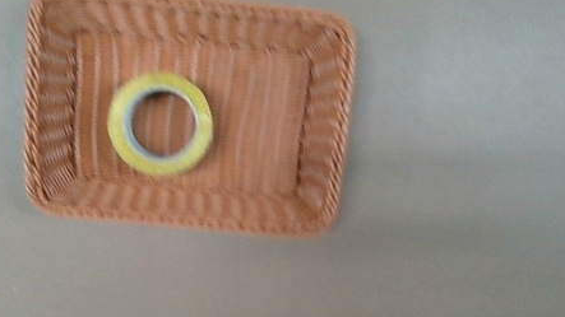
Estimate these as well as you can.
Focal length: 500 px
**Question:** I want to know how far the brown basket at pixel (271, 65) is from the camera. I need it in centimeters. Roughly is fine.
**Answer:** About 58 centimeters from the camera.

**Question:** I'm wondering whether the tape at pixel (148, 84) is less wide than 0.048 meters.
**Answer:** No.

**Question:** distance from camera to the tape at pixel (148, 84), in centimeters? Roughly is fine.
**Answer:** Somewhere near 55 centimeters.

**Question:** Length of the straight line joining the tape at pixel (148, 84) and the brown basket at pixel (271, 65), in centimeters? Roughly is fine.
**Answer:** I get 14 centimeters.

